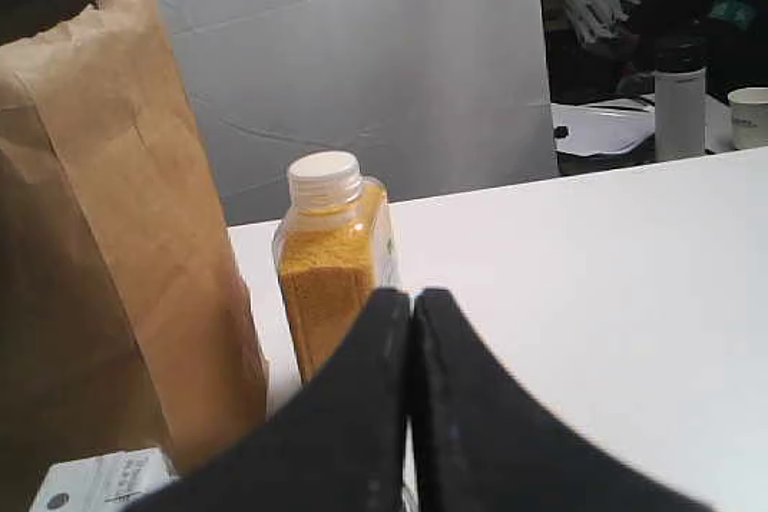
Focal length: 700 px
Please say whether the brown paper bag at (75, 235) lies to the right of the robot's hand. No
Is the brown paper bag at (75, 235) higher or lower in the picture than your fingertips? The brown paper bag at (75, 235) is higher in the picture.
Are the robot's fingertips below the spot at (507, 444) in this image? No.
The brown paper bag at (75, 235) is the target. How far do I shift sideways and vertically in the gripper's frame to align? Move the gripper 12.9cm left and 4.7cm down.
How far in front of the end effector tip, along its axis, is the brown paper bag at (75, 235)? About 15.7cm, forward only.
